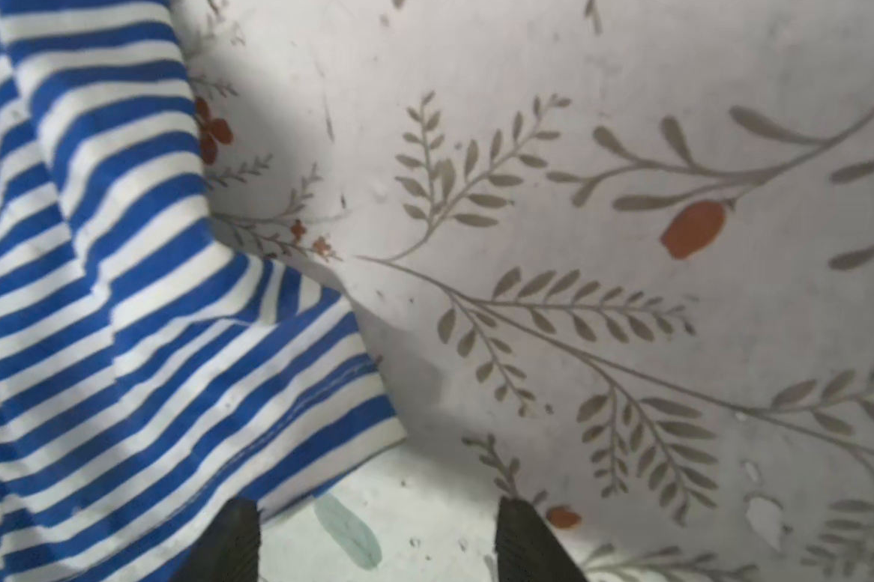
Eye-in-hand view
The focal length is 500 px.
Break down the path from the hand to the striped cloth seen at (46,374) into its three gripper-frame parts. Reply in plain English.
=> Your fingertips get to the striped cloth seen at (46,374) if you move the hand 3.3in to the left, 0.2in up and 1.4in forward.
